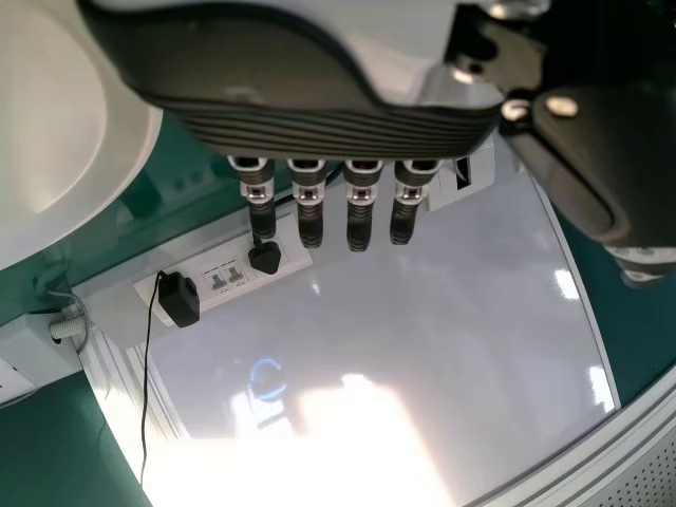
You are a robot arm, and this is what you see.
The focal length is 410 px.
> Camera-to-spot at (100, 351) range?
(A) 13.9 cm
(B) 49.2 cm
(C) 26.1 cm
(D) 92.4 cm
B
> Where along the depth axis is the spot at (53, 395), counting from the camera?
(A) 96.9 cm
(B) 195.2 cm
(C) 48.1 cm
C
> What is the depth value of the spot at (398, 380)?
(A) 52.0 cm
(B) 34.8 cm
A
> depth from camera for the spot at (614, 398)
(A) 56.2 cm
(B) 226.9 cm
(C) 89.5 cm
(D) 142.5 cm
A
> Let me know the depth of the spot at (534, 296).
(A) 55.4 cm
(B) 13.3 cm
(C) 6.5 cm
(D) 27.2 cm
A
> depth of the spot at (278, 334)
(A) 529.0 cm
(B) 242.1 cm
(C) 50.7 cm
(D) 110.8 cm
C
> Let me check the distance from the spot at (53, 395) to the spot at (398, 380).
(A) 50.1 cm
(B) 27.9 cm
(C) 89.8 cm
A
